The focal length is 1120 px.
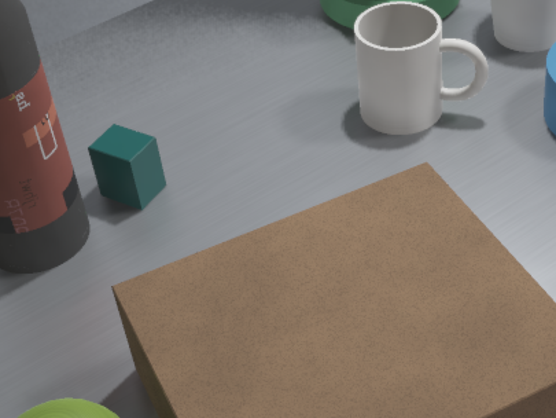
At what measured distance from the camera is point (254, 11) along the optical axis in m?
1.034

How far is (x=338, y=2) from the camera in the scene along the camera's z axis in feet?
3.221

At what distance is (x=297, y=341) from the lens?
63.2 centimetres

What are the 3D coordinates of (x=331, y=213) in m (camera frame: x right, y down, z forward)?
(0.034, 0.003, 0.706)

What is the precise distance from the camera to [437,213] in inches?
27.40

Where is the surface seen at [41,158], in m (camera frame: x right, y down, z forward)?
(-0.157, -0.034, 0.755)

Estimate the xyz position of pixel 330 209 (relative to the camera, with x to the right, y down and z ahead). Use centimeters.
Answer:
(3.3, 0.0, 70.9)

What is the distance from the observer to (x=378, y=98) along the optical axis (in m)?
0.863

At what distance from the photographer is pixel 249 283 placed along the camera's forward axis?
0.669 meters

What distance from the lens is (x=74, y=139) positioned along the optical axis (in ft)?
3.017

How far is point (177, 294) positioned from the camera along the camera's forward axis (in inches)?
26.35

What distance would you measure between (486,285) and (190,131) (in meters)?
0.344

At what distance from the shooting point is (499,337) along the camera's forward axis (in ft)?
2.028
